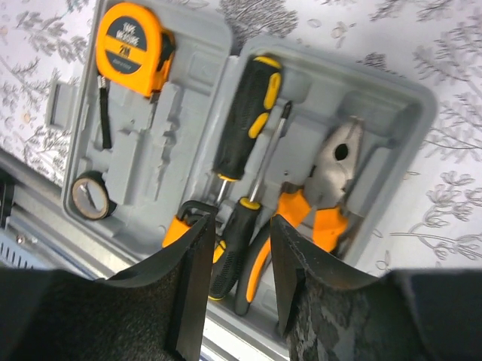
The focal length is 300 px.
Prompt: Sanity check: how long is the thick screwdriver seen at (258, 89) really, in centimeters? Leave out the unit.
Response: 10.6

Prompt: Find the true width of the thick screwdriver seen at (258, 89). (in centimeters) Leave out the unit.
Response: 2.3

Prompt: I'm trying to figure out if the pliers seen at (321, 193) or the tape measure seen at (134, 50) is closer to the camera. Which?
Response: pliers

Prompt: What distance is there between the tape measure seen at (134, 50) and the pliers seen at (321, 193), in centimeters? Leave out the unit.
Response: 16.7

